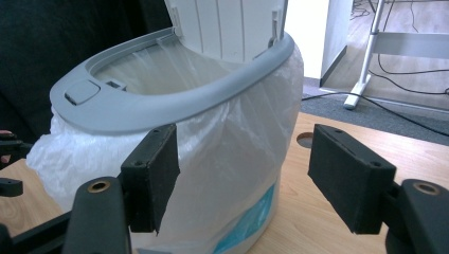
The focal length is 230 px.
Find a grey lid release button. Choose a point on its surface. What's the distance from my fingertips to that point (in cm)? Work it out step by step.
Where the fingertips would meet: pixel (242, 140), depth: about 11.2 cm
Grey lid release button: pixel (85, 89), depth: about 17.1 cm
Forward = object depth - fingertip depth = 17.1 - 11.2 = 5.9 cm
Right of the fingertips: about -11.2 cm
Down from the fingertips: about -3.4 cm
Distance = sqrt(forward^2 + right^2 + down^2) = sqrt(5.9^2 + (-11.2)^2 + (-3.4)^2) = 13.1 cm
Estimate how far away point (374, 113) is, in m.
1.453
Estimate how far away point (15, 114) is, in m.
1.083
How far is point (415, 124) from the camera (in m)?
1.325
